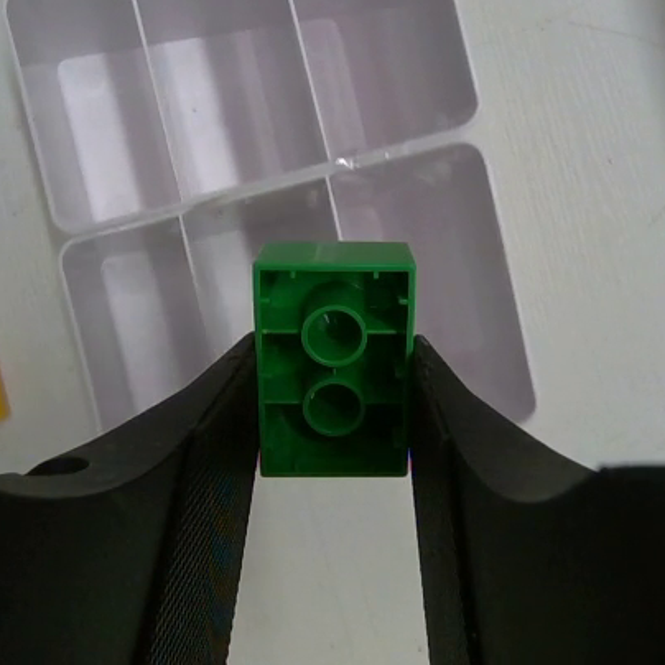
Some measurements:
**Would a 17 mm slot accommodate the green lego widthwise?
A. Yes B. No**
B

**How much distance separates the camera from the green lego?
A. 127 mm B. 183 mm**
A

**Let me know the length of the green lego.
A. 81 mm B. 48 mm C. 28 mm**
B

